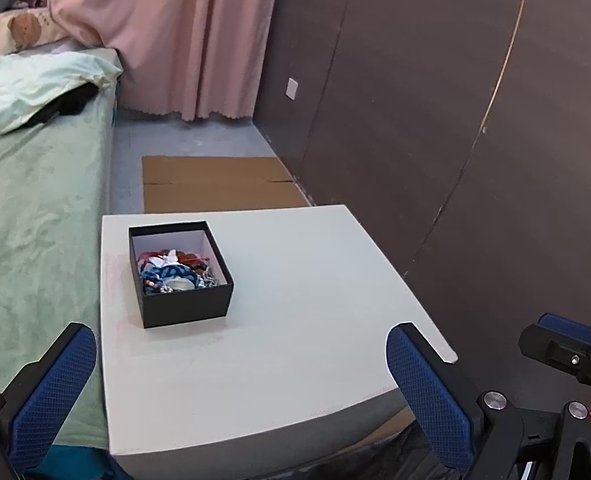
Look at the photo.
**Question:** How far does the camera sit from the spot at pixel <211, 27>, in cm? Tell me briefly.
**Answer:** That's 145 centimeters.

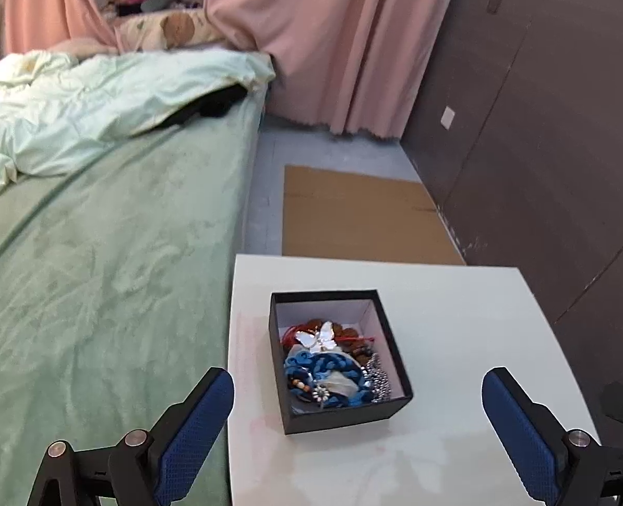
**Question:** How far does the camera sit from the spot at pixel <519, 252>, in cm? Tell me briefly.
**Answer:** That's 83 centimeters.

